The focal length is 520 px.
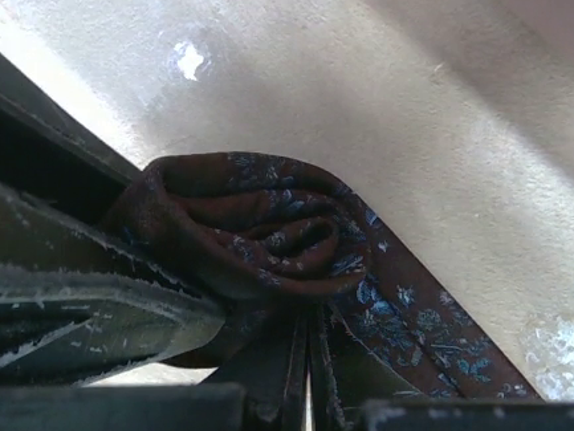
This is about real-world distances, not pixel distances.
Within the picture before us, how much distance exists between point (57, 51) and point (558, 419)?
172mm

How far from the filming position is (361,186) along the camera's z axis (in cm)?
14.5

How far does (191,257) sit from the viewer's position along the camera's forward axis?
0.090 metres

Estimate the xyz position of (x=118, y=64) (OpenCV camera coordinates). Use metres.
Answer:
(-0.050, -0.045, 0.160)

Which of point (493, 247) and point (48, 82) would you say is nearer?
point (493, 247)

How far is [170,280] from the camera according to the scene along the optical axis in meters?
0.087

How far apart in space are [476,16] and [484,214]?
0.164 ft

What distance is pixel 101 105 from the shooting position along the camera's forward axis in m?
0.164

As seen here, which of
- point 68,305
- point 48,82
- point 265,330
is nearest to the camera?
point 68,305

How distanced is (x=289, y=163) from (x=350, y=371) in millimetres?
56

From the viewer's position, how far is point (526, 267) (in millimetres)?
136

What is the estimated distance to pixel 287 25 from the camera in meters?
0.143

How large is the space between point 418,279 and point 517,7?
2.91 inches

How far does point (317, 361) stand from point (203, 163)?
44 mm

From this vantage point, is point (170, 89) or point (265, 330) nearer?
point (265, 330)

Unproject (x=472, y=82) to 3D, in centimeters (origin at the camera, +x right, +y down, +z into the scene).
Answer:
(4.7, -3.4, 13.2)

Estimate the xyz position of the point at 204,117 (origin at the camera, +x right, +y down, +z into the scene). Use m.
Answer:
(-0.024, -0.028, 0.155)

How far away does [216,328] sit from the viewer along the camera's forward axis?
0.349 ft

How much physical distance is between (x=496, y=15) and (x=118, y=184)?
0.325 ft

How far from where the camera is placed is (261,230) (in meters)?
0.115

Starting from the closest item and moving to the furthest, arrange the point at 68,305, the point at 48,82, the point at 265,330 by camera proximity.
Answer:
the point at 68,305
the point at 265,330
the point at 48,82

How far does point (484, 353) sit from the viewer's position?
0.143 metres

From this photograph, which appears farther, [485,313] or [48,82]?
[48,82]
